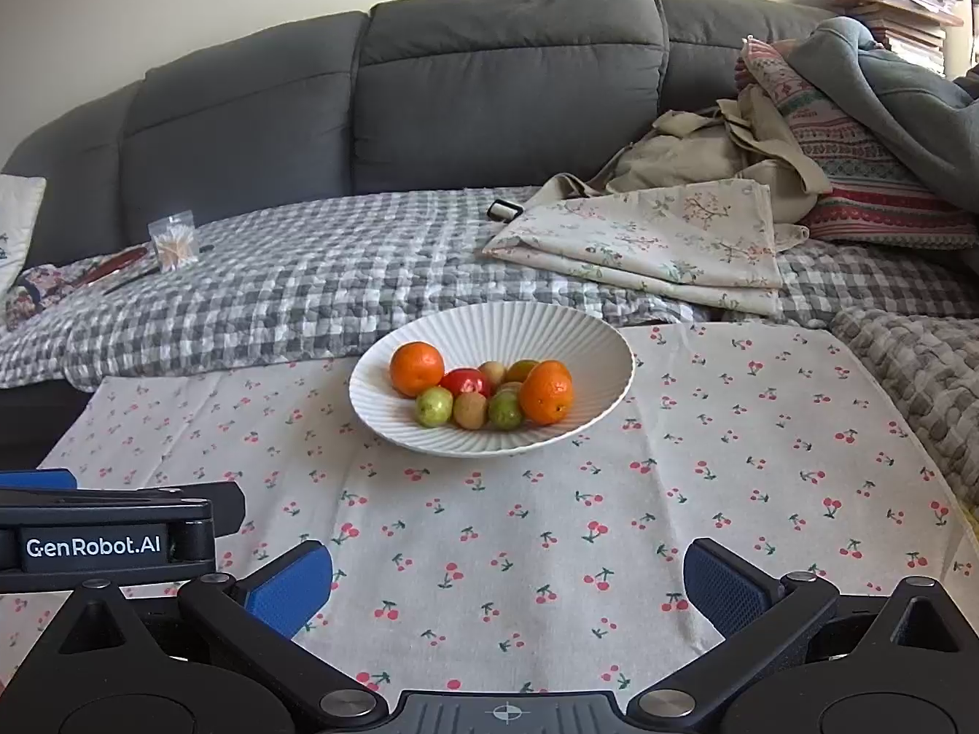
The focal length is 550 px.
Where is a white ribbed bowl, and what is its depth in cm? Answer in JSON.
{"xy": [506, 332], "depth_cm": 48.3}
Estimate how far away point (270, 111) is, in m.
0.892
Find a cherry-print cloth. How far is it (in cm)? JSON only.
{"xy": [530, 572], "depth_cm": 29.9}
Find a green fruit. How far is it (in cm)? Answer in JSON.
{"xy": [433, 404], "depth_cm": 37.5}
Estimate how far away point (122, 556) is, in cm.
11.7
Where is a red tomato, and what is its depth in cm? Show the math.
Position in the image: (465, 378)
Edge pixels: (441, 381), (489, 383)
Span in pixels = √((489 − 441)² + (383 − 381)²) = 48 px
Physical span ≈ 3.7 cm
Distance = focal length × physical span / span in pixels = 550 × 3.7 / 48 = 42.4 cm
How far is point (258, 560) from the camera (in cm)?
31.2
